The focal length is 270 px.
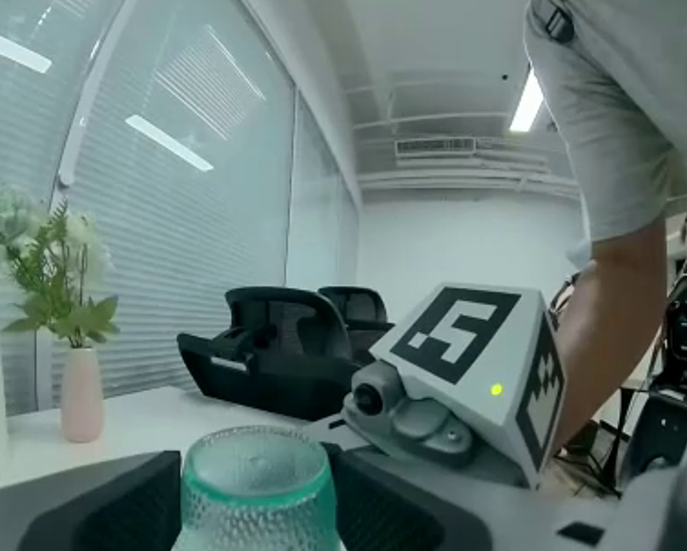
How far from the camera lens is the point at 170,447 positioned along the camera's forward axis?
0.848 feet

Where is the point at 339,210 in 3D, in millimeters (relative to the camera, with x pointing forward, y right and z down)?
(2697, -24, -619)

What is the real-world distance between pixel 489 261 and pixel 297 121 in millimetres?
3055

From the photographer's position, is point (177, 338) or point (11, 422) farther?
point (177, 338)

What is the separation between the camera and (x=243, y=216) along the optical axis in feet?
3.437

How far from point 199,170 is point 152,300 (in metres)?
0.458

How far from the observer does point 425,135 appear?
3340mm

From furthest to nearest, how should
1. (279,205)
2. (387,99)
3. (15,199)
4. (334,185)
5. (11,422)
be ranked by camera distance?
(387,99)
(334,185)
(279,205)
(11,422)
(15,199)

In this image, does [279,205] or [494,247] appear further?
[494,247]

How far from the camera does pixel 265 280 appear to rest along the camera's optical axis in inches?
47.85

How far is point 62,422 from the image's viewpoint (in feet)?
0.620

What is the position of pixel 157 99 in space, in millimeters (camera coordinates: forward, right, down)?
(613, -475, -531)

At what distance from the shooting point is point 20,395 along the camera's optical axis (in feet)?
0.764

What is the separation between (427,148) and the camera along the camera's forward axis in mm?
3322

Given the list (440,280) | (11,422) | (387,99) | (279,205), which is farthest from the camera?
(440,280)

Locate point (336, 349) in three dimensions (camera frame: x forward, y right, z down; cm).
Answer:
(55.5, -1.1, 15.0)

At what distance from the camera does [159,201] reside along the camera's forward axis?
24.73 inches

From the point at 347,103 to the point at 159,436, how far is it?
3677 millimetres

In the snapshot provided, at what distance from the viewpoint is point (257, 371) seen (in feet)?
1.490

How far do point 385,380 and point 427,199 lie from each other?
13.810ft

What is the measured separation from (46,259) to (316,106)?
2.184 metres

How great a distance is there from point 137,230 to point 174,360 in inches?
14.92

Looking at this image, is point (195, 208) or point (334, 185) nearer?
point (195, 208)
